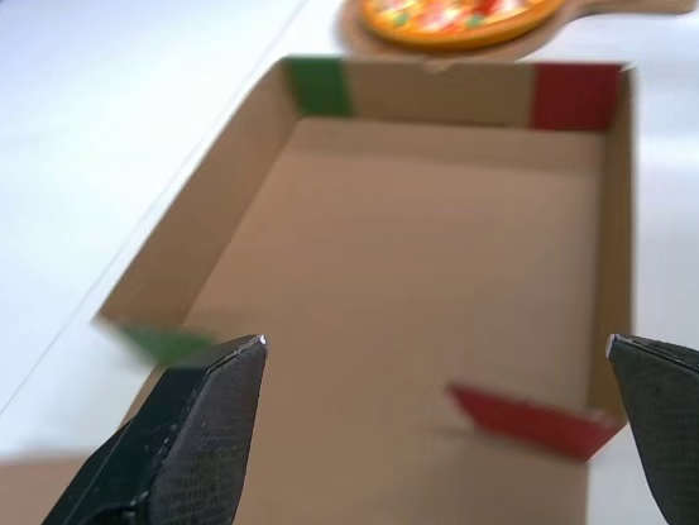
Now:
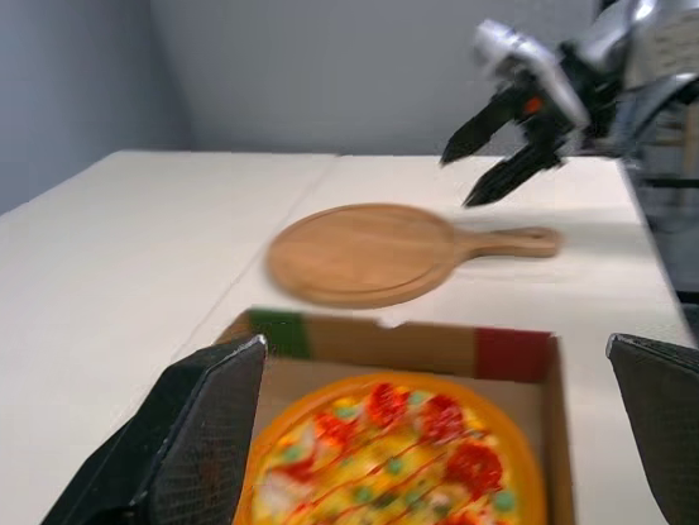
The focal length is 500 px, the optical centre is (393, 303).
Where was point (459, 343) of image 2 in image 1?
[515, 85]
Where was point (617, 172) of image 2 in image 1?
out of view
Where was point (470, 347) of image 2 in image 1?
[527, 89]
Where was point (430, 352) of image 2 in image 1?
[481, 99]
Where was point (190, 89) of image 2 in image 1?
out of view
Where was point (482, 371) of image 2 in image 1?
[538, 119]
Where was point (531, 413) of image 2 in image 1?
[591, 161]
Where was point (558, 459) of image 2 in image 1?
[617, 197]
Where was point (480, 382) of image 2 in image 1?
[536, 133]
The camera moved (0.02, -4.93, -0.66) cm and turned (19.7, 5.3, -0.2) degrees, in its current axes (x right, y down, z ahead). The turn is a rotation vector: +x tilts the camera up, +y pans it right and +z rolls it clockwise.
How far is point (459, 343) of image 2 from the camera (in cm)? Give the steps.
Same point in image 1: (515, 85)
Lens distortion: small
Without the rotation = (515, 85) rotated by (-19.7, -5.3, 0.2) degrees = (459, 272)
Shift in y = 272 - 343 = -71 px
Pixels from centre = 272 - 303 = -31 px
Depth = (focal length · move down - pixels from centre · move ahead) / shift = (500 · (-4.93) - (-31) · (-0.66)) / (-71) = (-2465 - 20.46) / (-71) = -2485.46 / (-71) = 35.0 cm
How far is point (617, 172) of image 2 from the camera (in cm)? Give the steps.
Same point in image 1: out of view, so can't triangulate
Depth ≈ 62.3 cm
